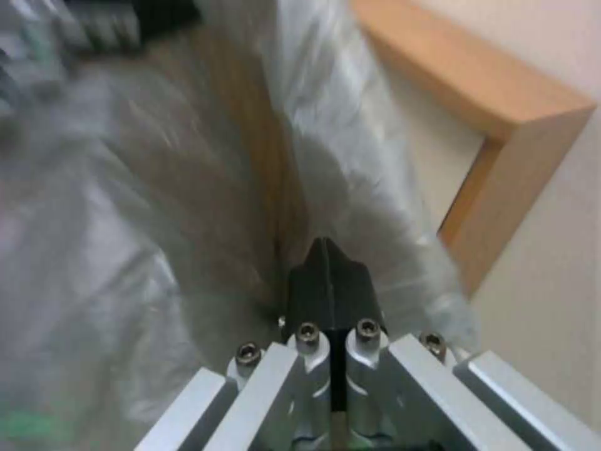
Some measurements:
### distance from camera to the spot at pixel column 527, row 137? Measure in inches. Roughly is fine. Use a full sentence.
The spot at pixel column 527, row 137 lies at roughly 9 in from the camera.

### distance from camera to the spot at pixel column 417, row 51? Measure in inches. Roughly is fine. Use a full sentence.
The spot at pixel column 417, row 51 lies at roughly 10 in from the camera.

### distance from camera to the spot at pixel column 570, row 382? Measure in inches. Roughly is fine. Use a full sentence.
The spot at pixel column 570, row 382 lies at roughly 19 in from the camera.

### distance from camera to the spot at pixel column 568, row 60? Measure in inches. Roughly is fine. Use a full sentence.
The spot at pixel column 568, row 60 lies at roughly 16 in from the camera.

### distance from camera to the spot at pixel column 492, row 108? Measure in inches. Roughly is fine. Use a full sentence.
The spot at pixel column 492, row 108 lies at roughly 8 in from the camera.

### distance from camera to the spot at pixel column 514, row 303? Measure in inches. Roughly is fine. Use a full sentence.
The spot at pixel column 514, row 303 lies at roughly 20 in from the camera.

